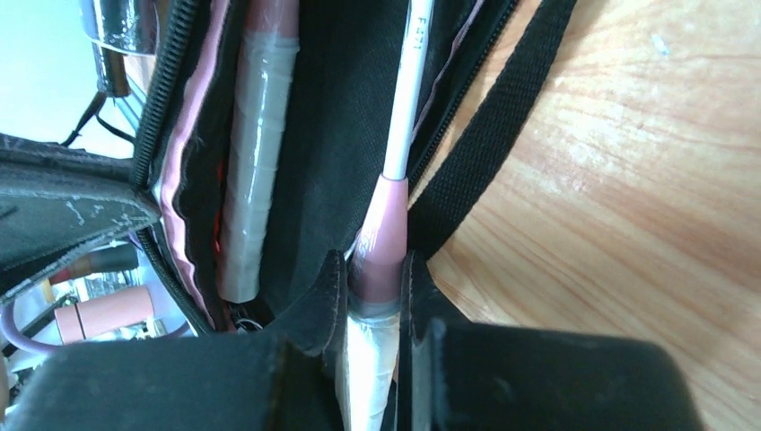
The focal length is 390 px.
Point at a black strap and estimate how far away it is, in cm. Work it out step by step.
Position in the image: (474, 162)
Edges: (476, 113), (515, 138)
Size in the image = sqrt((515 - 476)^2 + (138 - 113)^2) = 46 px
Physical size: about 1.4 cm
Distance from the camera = focal length * physical size / size in the image = 390 * 1.4 / 46 = 11.9 cm
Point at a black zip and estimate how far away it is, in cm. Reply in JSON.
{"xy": [434, 143], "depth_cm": 13.0}
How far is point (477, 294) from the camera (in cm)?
13.4
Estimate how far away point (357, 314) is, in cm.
13.8
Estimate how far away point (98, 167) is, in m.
0.113
